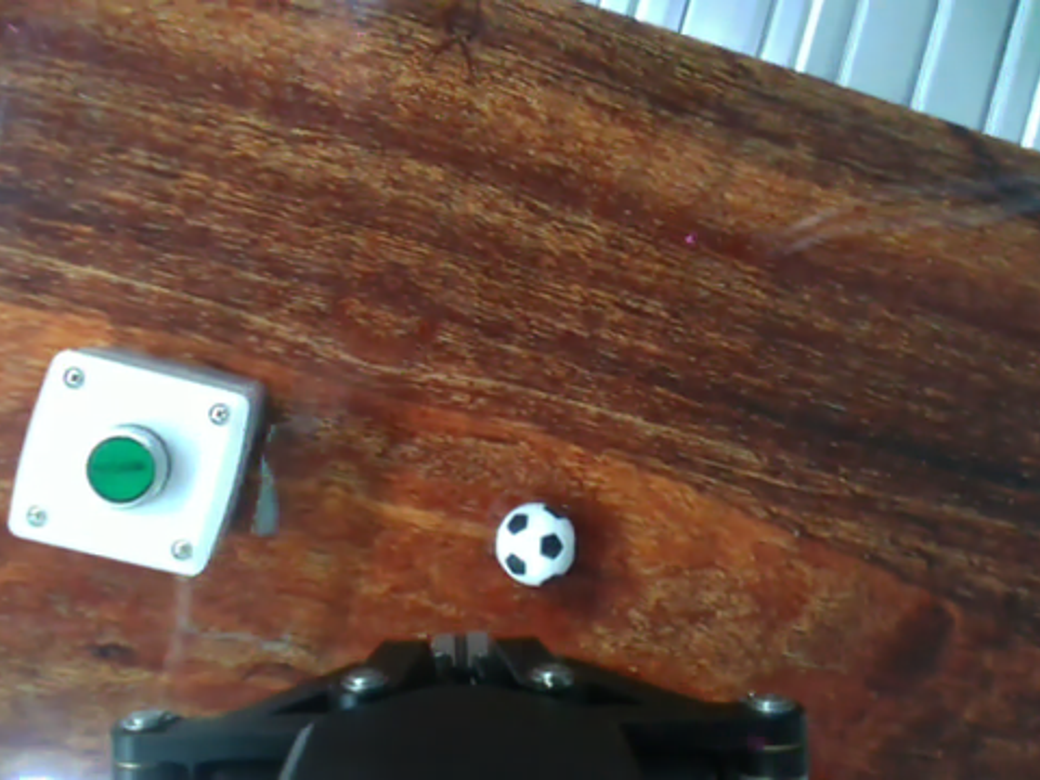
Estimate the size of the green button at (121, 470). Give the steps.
Actual size ≈ 2.4 cm
Opposite edges: (98, 494), (147, 445)
Size in pixels = sqrt((147 - 98)^2 + (494 - 445)^2) = 69 px
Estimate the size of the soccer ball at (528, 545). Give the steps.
Actual size ≈ 3.4 cm
Opposite edges: (499, 560), (571, 525)
Size in pixels = sqrt((571 - 499)^2 + (560 - 525)^2) = 80 px
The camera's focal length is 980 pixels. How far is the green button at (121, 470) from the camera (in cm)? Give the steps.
Depth = focal length * actual size / size in pixels = 980 * 2.4 / 69 = 34.1 cm
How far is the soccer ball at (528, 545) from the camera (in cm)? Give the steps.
Depth = focal length * actual size / size in pixels = 980 * 3.4 / 80 = 41.6 cm
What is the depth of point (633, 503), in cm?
45.2
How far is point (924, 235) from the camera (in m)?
0.461
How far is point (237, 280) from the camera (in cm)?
42.6
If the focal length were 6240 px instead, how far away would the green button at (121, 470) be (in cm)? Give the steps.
Depth = focal length * actual size / size in pixels = 6240 * 2.4 / 69 = 217.0 cm
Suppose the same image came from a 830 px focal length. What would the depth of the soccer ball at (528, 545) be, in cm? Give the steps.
Depth = focal length * actual size / size in pixels = 830 * 3.4 / 80 = 35.3 cm
